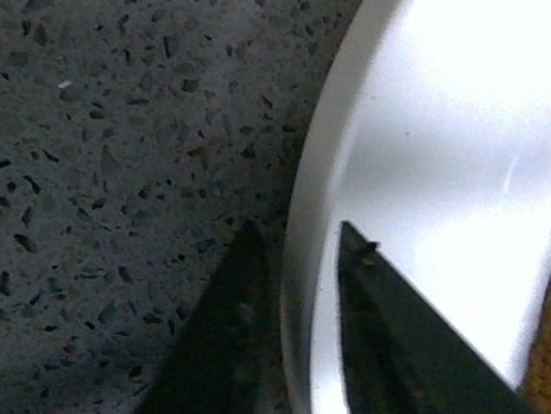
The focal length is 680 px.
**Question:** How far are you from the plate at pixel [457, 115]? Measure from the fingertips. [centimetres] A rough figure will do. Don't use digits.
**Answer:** Four centimetres.

